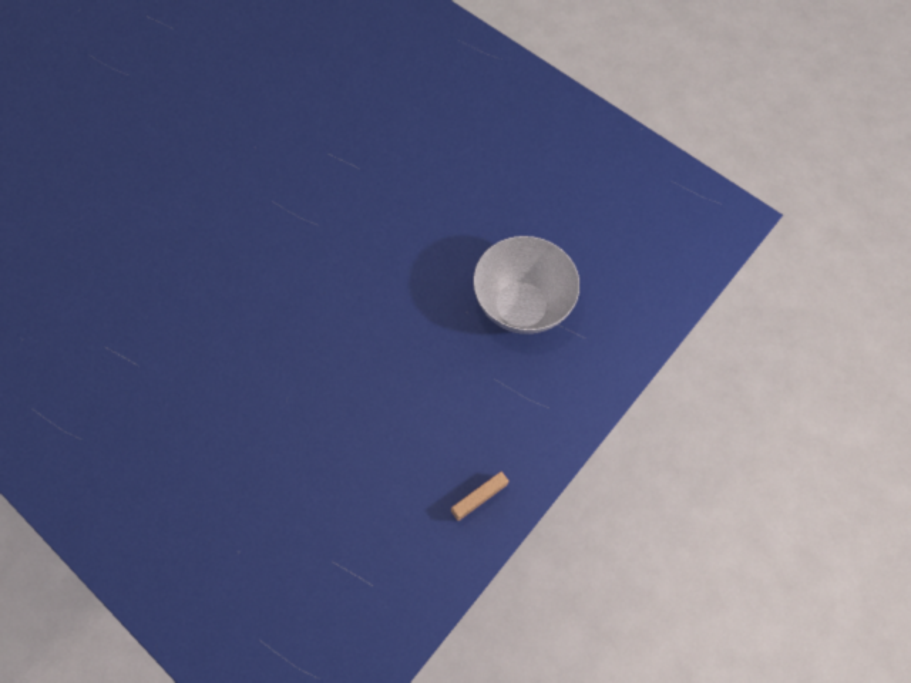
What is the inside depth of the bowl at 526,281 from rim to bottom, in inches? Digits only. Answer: 2
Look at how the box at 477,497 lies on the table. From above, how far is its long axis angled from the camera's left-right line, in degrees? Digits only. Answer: 36
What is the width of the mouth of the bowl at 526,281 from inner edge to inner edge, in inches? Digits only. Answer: 4
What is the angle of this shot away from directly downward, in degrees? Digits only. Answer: 23
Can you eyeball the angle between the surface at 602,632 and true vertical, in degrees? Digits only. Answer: 90
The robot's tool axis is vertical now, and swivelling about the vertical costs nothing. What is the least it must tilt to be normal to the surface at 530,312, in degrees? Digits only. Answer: 0
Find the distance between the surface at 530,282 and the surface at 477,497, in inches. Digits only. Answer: 10
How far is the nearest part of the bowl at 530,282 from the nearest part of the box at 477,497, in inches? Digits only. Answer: 6
